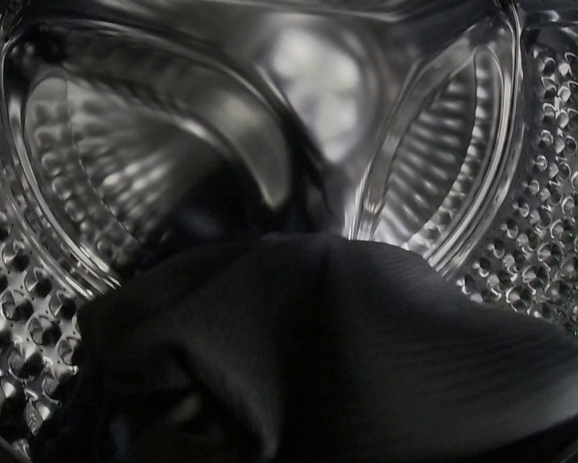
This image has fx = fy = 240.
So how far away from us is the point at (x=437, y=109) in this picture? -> 16.8 centimetres
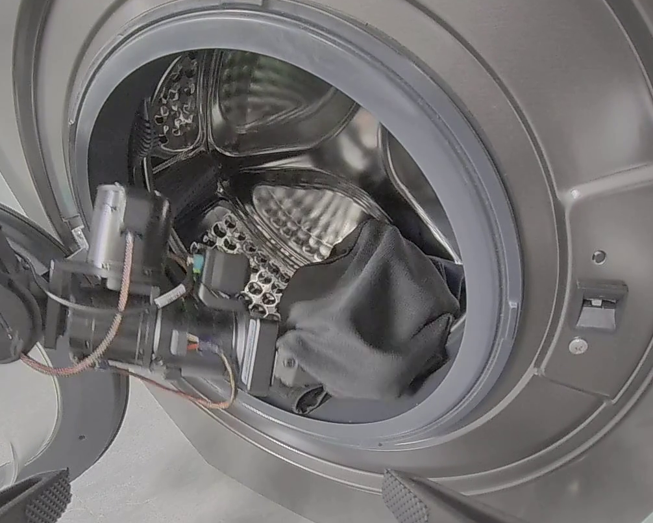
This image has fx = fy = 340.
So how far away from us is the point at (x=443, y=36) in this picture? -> 10.4 centimetres
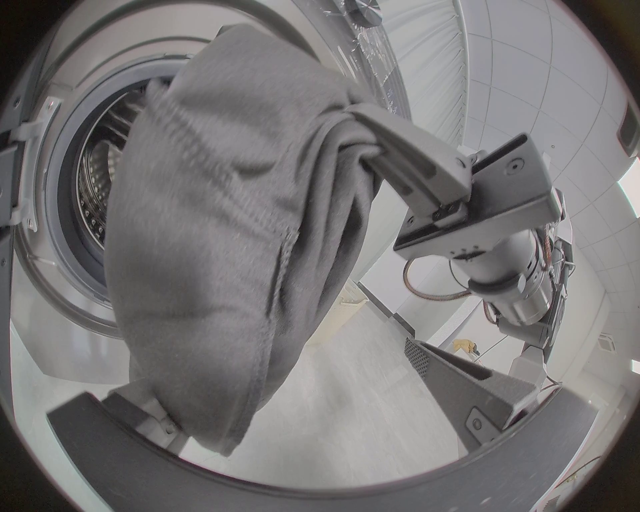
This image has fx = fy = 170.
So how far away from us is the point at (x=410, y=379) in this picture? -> 114.4 centimetres
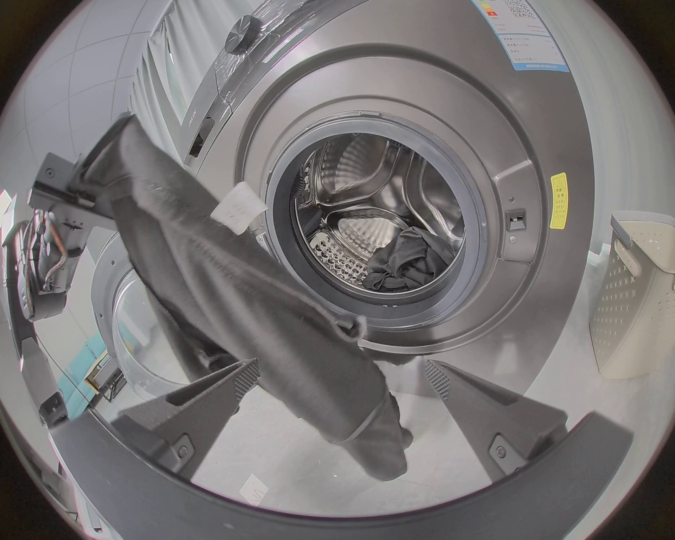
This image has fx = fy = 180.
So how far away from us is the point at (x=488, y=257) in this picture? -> 17.1 centimetres
